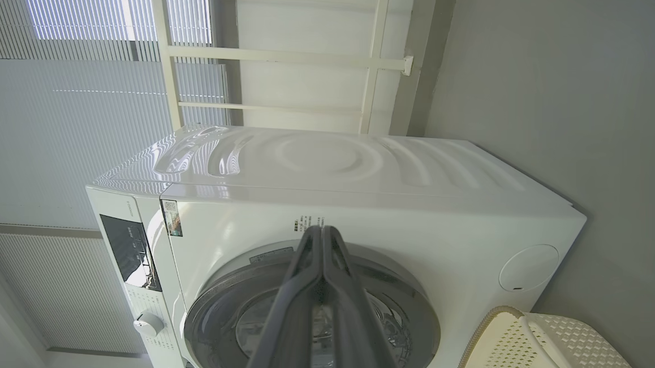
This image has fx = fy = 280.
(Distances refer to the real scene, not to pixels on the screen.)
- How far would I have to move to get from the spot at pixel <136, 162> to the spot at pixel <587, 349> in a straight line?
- about 796 millimetres
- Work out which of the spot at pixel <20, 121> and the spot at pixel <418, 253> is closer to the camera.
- the spot at pixel <418, 253>
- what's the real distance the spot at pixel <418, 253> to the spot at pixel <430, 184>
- about 138 millimetres
